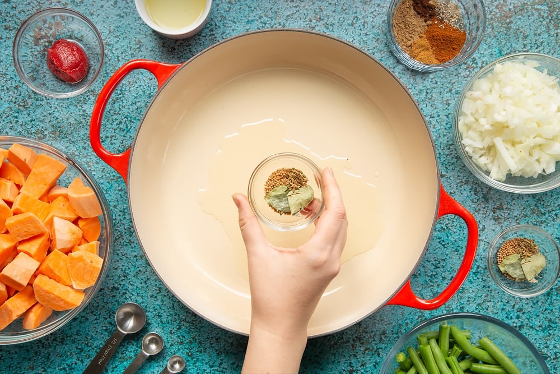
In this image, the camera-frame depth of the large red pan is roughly 56 cm.
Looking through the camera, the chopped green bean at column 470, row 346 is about 55 cm away.
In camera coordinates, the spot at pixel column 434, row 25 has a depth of 57 cm.
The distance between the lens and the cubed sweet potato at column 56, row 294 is 51 cm.
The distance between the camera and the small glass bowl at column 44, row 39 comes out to 58 cm.
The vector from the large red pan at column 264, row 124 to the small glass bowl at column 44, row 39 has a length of 24 cm.
